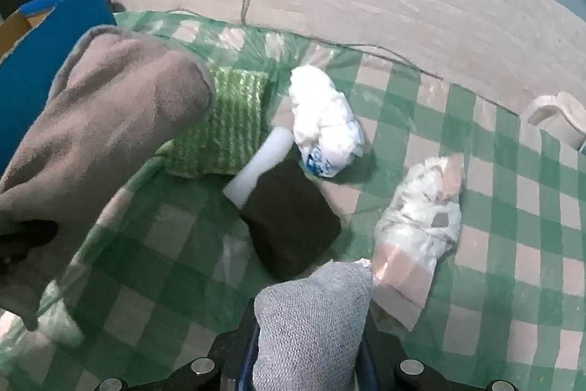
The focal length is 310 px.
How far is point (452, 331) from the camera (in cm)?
19.9
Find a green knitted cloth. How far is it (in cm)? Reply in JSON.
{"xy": [224, 126], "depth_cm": 22.8}
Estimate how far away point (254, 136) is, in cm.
23.3
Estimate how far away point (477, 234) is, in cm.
22.7
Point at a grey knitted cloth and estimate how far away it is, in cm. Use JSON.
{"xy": [310, 343], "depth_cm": 8.1}
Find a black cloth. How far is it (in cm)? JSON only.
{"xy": [292, 217], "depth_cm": 18.5}
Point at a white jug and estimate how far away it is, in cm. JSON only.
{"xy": [560, 117], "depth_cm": 46.8}
